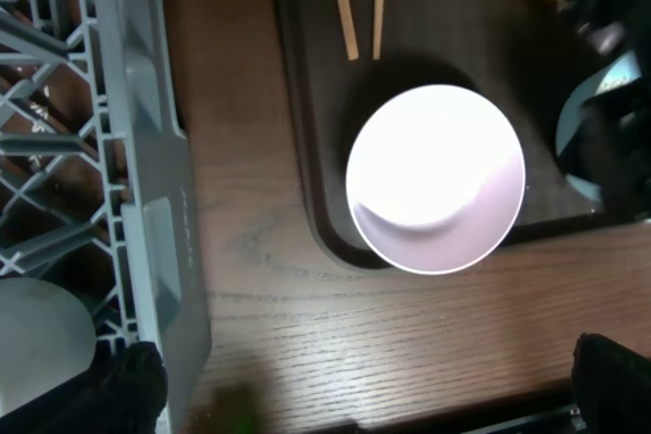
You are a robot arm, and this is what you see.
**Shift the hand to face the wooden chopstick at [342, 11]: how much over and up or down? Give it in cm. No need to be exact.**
1 to the left, 7 up

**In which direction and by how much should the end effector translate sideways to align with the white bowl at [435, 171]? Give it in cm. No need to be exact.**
5 to the right

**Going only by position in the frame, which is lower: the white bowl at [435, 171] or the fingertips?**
the fingertips

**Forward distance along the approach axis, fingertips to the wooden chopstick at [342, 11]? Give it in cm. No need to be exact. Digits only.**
25

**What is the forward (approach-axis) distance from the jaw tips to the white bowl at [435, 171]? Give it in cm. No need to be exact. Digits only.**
22

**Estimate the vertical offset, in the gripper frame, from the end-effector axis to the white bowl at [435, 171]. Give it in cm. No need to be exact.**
4 down

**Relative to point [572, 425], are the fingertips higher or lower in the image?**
higher

